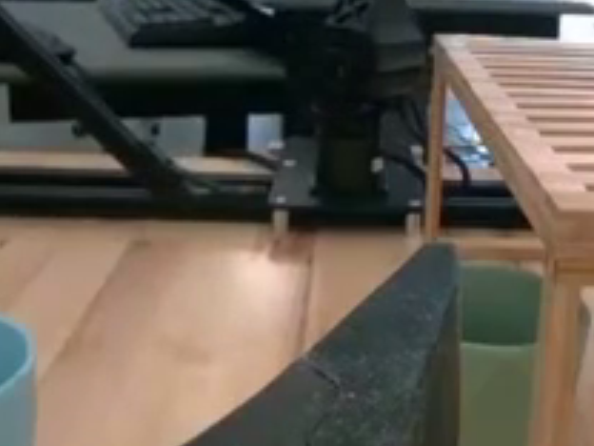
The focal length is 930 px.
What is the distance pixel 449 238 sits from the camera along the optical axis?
0.715 m

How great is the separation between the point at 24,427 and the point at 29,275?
298 mm

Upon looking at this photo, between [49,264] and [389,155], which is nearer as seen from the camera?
[49,264]

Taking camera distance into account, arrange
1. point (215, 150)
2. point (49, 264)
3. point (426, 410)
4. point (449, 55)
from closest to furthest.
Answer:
point (426, 410)
point (449, 55)
point (49, 264)
point (215, 150)

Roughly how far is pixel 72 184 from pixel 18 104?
0.204m

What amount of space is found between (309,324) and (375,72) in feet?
0.758

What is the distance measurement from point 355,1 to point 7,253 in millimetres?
309

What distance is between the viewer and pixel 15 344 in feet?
1.218

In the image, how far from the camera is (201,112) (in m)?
1.107

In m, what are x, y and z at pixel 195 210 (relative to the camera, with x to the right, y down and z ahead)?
(-0.078, -0.012, 0.782)

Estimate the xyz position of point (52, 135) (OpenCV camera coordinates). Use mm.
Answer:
(-240, -91, 989)

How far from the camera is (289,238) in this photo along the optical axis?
2.373ft

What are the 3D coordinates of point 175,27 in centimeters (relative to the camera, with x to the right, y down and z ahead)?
(-14.2, -23.6, 113.9)

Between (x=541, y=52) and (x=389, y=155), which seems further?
(x=389, y=155)

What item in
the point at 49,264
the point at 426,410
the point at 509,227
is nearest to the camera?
the point at 426,410

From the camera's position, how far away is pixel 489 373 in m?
0.375

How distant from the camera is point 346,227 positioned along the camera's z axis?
0.749 meters

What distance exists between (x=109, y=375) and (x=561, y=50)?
12.74 inches

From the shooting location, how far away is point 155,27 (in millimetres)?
1137

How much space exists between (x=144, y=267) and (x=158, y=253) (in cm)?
2.5

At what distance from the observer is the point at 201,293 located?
0.629 meters

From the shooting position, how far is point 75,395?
0.513 metres

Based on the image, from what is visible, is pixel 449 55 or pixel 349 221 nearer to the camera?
pixel 449 55
